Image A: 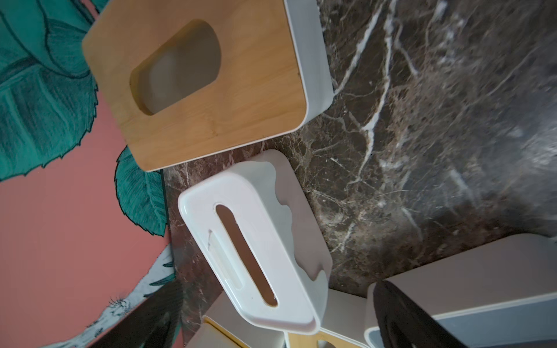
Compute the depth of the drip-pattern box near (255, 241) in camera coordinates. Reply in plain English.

It's 199 millimetres away.

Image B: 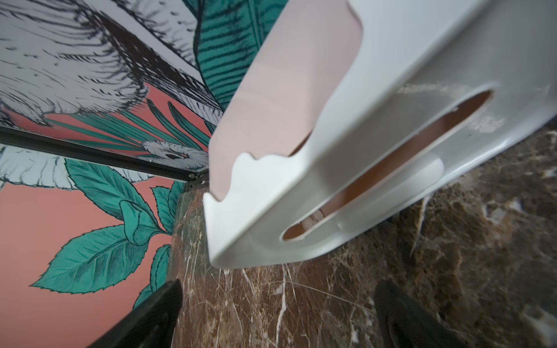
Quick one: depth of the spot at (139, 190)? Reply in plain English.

I'd estimate 571 millimetres.

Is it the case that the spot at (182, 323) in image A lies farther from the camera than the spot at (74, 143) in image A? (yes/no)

Yes.

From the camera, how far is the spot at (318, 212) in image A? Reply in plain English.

254 millimetres.

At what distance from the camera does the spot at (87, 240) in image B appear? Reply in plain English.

It's about 489 millimetres away.

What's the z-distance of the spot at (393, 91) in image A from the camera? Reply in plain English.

Approximately 175 millimetres.

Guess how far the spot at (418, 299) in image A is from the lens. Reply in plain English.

I'd say 190 millimetres.

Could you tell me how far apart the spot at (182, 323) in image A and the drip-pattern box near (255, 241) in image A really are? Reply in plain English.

Around 637 millimetres, point to point.

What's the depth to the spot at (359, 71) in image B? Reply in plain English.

I'd estimate 63 millimetres.

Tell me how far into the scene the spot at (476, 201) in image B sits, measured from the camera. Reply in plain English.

Around 122 millimetres.

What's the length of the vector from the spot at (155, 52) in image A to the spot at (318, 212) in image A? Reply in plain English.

I'd say 225 millimetres.

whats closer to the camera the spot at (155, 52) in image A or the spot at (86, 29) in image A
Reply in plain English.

the spot at (155, 52) in image A

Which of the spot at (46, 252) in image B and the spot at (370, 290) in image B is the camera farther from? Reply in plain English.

The spot at (46, 252) in image B is the more distant one.

